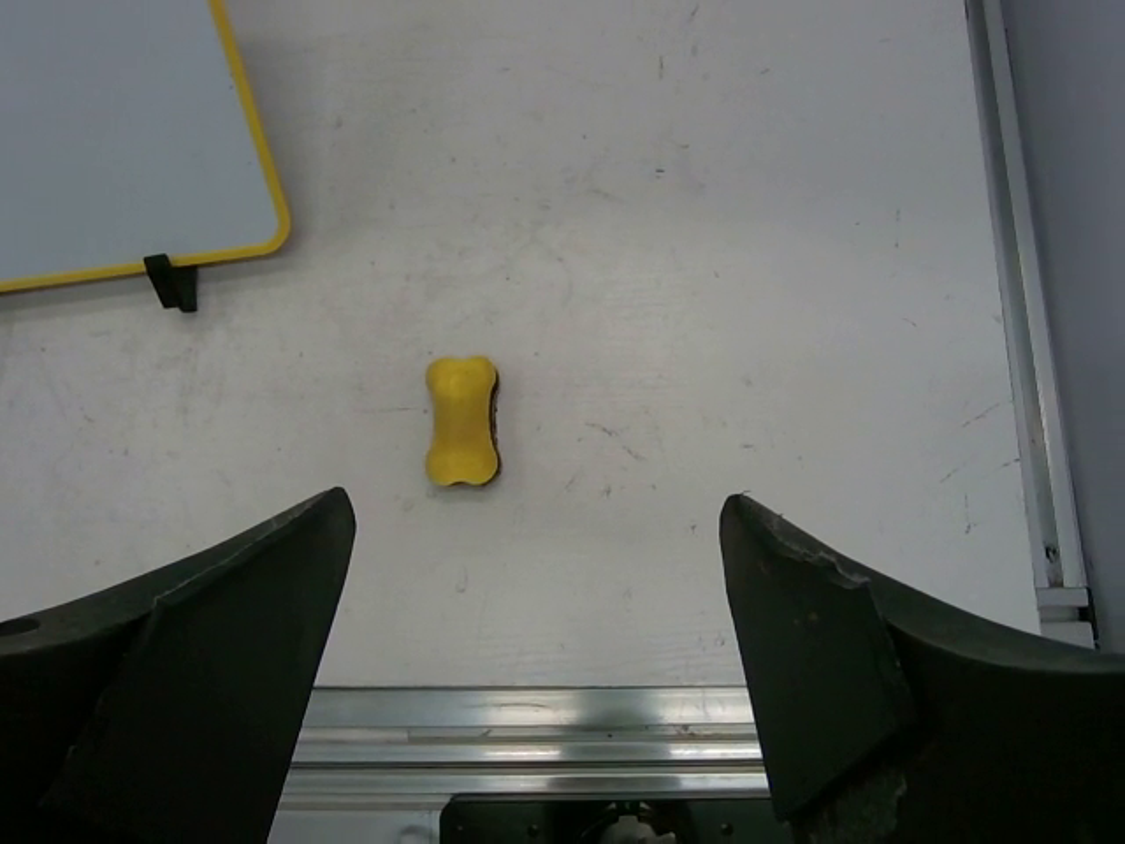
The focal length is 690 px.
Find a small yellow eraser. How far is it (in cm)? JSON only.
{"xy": [463, 456], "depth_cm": 38.0}
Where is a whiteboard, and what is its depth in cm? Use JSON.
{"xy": [134, 153], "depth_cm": 36.7}
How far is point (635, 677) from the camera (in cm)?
37.6
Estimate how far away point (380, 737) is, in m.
0.384
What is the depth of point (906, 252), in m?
0.400
